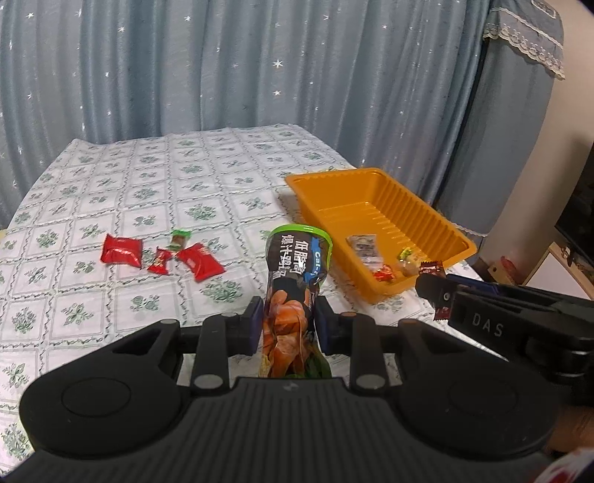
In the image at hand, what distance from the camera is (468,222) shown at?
4.052 ft

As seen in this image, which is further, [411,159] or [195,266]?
[411,159]

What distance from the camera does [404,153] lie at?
4.249ft

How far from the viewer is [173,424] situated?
1.74 inches

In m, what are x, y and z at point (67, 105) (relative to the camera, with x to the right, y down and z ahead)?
(-0.678, -0.396, 0.569)

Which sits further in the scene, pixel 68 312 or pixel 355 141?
pixel 355 141

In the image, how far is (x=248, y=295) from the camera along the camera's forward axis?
34.2 centimetres

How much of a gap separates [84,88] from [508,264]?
84.17 inches

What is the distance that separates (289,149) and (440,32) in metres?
1.008

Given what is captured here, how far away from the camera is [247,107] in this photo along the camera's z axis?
2.861 ft

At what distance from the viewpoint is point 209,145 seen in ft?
2.303

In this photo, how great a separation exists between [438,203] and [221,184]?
126.8 centimetres

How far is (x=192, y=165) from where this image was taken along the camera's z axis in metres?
0.597

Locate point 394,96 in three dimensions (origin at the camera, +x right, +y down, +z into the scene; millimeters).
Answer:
(466, -620, 1067)

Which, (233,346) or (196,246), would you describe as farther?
(196,246)

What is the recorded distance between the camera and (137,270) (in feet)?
1.134

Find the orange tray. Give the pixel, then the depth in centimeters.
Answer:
[371, 178], 53.0 centimeters

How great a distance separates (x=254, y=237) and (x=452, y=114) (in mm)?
1273
